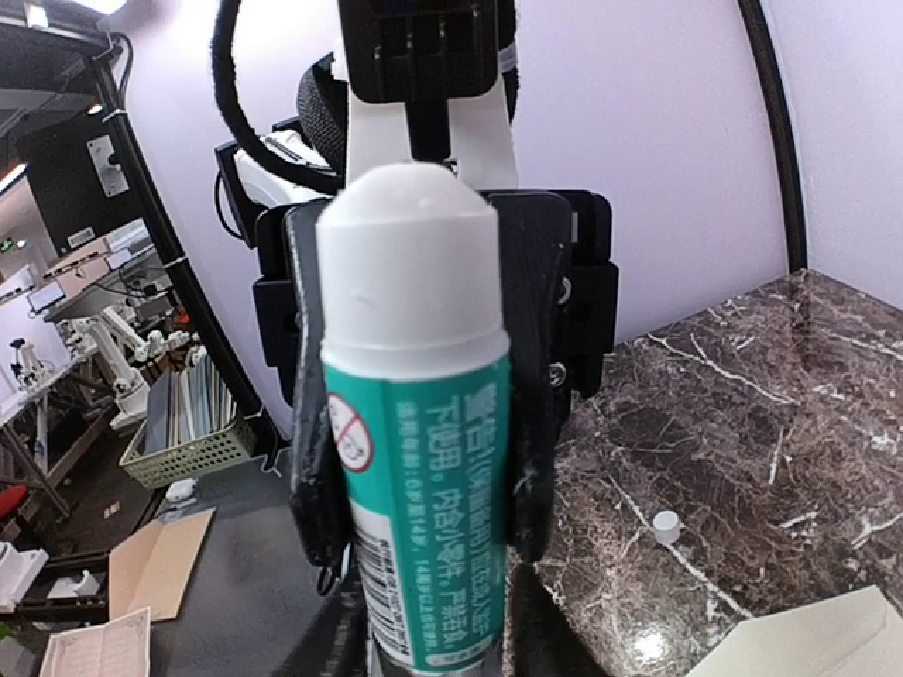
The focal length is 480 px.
Input: Judging sizes from this photo as if everything were the same distance away, would you underestimate or overestimate the size of the envelope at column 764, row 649 relative to the white domed cap at column 409, row 239? Format: JSON
Output: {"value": "underestimate"}
Input: If the robot finishes with the envelope and moves on to the white domed cap at column 409, row 239, is its sideways motion in the image to the left or right? Format: JSON
Output: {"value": "left"}
Input: If the photo were cut vertically halfway between the white domed cap at column 409, row 239 and the envelope, would the envelope be on the right or left piece? Format: JSON
Output: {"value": "right"}
Input: Suppose someone stood far beyond both objects, looking straight back toward the camera. Which would be farther from them, the envelope or the white domed cap at column 409, row 239? Format: JSON
Output: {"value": "the white domed cap"}
